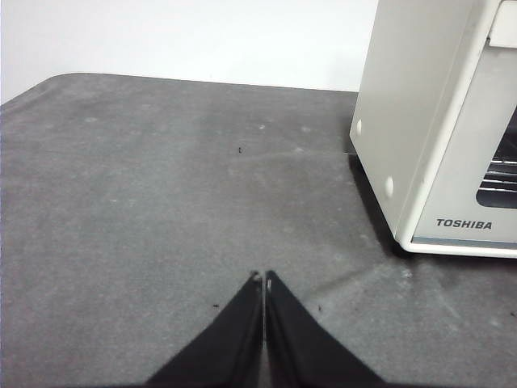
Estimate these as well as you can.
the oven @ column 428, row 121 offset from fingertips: 0.11 m to the right, then 0.03 m up, then 0.14 m forward.
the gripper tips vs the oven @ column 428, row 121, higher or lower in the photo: Lower.
